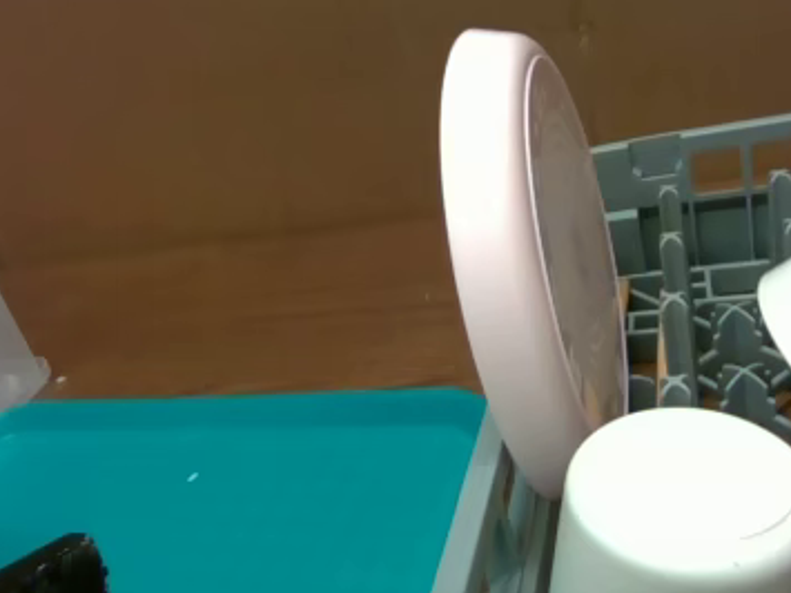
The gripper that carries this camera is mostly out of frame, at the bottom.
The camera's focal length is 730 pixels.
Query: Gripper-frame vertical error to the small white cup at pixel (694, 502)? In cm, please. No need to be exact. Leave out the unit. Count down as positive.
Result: 3
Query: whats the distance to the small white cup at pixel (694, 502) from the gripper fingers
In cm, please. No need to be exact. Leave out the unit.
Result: 8
